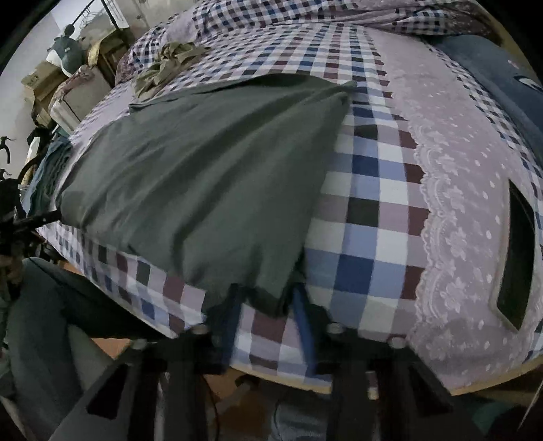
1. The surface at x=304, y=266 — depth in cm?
14.0 centimeters.
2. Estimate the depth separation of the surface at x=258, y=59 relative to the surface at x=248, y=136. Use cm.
16.8 centimeters.
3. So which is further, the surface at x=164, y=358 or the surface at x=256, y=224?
The surface at x=256, y=224.
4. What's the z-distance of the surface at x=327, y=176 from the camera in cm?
16.4 centimeters.
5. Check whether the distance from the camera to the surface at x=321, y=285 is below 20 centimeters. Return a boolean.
True
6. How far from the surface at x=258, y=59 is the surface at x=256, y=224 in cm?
41.5 centimeters.
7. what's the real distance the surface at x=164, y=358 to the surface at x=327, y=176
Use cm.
16.6 centimeters.
